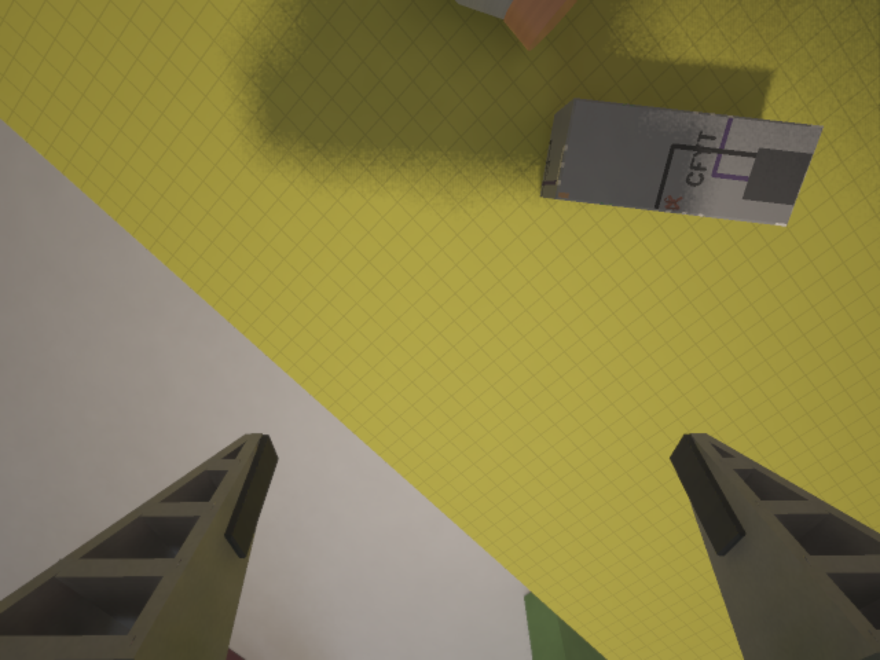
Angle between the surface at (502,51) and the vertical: 90 deg
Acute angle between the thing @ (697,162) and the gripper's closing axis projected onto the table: 6 deg
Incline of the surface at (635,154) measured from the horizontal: 0 deg
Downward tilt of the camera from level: 71 deg
